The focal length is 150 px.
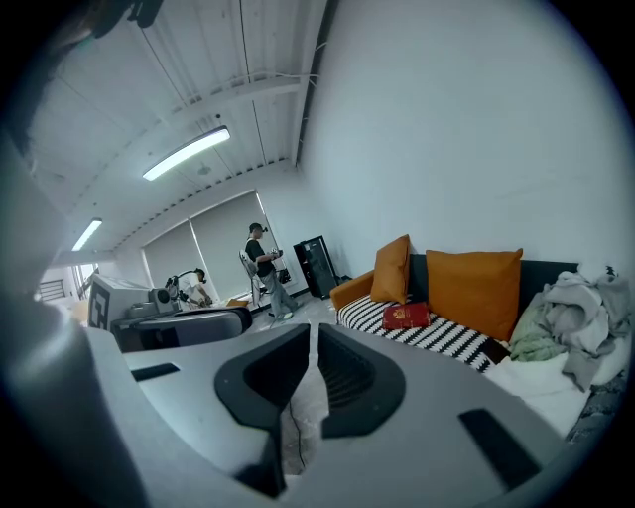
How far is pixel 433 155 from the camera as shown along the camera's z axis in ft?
2.019

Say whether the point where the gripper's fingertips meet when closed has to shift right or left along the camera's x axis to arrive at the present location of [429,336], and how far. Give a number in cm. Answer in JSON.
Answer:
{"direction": "right", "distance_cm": 57.0}

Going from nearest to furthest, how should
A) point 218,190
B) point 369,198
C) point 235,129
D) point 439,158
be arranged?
point 439,158
point 369,198
point 235,129
point 218,190

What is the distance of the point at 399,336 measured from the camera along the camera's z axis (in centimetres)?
69.6

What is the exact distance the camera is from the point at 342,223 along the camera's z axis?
214.4cm

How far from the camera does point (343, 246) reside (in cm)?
245.7

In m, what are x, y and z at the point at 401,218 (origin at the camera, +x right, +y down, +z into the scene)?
(0.656, -0.269, 1.074)

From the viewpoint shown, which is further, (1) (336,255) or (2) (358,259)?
(1) (336,255)

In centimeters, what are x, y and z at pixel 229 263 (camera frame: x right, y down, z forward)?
(-192.8, 22.9, 301.4)

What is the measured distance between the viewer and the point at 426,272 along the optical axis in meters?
0.916

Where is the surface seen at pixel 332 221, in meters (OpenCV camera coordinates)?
(0.256, -0.525, 2.480)

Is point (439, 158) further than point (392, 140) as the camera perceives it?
No

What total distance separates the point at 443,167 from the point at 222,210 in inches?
143.91

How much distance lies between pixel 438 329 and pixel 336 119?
6.259ft

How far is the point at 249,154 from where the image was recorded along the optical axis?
2.307 meters

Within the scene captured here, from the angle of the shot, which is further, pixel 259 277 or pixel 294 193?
pixel 294 193

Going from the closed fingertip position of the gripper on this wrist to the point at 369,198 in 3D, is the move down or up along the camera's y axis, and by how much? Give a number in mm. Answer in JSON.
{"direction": "up", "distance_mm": 573}

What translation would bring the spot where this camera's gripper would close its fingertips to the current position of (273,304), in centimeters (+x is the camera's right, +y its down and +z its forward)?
(-70.2, 76.6, 217.3)

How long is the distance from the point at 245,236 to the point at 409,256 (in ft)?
9.953

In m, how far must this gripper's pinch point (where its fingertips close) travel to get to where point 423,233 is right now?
1.119

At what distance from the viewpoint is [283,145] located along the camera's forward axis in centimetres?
244.3

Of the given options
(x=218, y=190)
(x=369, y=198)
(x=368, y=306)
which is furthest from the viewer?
(x=218, y=190)

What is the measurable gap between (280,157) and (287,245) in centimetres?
189.5

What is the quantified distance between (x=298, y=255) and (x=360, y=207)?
1.495 metres

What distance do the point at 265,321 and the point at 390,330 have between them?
7.557 ft

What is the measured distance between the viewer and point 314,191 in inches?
108.57

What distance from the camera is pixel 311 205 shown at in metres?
3.088
